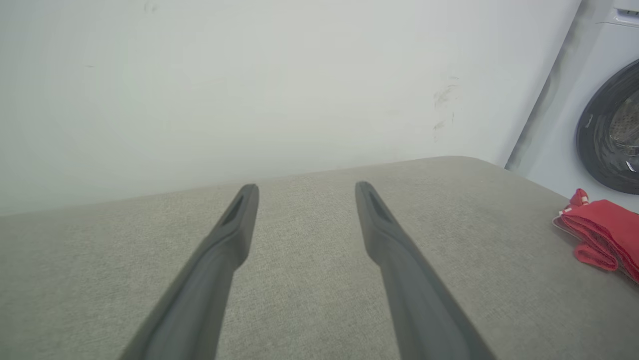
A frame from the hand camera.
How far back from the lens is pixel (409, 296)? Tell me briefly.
The picture puts pixel (409, 296) at a depth of 0.060m.

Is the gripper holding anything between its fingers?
No, there is nothing between the fingers.

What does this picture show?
Two grey gripper fingers reach over a grey fabric-like surface against a white wall, with a folded red cloth item and a white front-loading machine with a round dark door at the right.

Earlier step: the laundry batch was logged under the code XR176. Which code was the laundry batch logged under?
The code was XR176.

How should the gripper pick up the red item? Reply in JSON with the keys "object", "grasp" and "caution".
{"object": "folded red cloth item", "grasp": "close the fingers gently around a folded edge and lift slowly", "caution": "pinch several layers together so it does not unfold"}

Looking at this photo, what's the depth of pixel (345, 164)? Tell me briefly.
The camera is separated from pixel (345, 164) by 0.695m.

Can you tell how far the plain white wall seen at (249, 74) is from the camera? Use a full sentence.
From where the picture was taken, the plain white wall seen at (249, 74) is about 0.491m away.

